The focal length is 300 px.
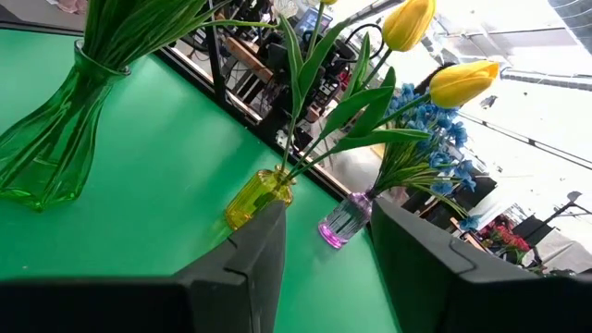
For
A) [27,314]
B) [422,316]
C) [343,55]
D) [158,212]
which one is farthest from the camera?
[343,55]

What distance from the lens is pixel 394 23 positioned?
0.267 m

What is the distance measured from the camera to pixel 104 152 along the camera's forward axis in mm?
359

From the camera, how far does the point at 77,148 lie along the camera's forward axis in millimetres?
245

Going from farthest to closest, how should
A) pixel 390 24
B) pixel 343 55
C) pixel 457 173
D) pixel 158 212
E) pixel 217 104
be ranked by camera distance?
pixel 217 104, pixel 343 55, pixel 457 173, pixel 158 212, pixel 390 24

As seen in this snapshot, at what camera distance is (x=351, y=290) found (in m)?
0.494

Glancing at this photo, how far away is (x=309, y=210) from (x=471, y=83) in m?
0.423

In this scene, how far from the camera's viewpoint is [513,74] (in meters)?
4.357

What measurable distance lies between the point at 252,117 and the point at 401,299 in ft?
2.415

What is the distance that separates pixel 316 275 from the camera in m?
0.463

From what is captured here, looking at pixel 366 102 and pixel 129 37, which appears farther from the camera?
pixel 366 102

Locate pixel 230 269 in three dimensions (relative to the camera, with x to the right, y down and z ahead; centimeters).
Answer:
(-1.3, 2.1, 6.0)

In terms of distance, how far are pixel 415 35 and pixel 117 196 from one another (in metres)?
0.338

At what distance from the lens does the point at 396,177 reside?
528 millimetres

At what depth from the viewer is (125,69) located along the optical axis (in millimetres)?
235

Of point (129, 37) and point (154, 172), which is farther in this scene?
point (154, 172)

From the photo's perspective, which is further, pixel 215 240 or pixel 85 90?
pixel 215 240

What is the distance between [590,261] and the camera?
3149 millimetres

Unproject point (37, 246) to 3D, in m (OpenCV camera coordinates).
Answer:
(-0.199, 0.063, 0.229)

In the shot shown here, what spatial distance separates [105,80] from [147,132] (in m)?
0.243

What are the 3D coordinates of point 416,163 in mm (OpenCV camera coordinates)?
(205, -3, 504)

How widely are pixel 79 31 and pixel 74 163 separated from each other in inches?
16.45

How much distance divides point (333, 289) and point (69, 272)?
1.138 feet
